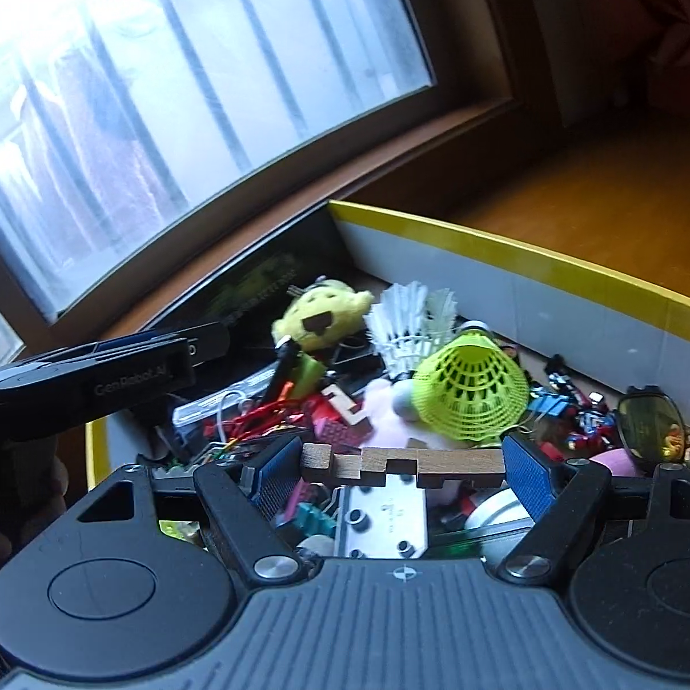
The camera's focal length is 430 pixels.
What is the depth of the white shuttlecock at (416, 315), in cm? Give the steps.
True size ~ 6.4 cm
Edge pixels: (375, 350), (449, 289)
Size in pixels = sqrt((449 - 375)**2 + (350 - 289)**2) = 96 px
Depth = focal length * true size / size in pixels = 430 * 6.4 / 96 = 28.7 cm
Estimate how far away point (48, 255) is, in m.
0.381
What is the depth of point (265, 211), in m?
0.490
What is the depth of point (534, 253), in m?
0.249
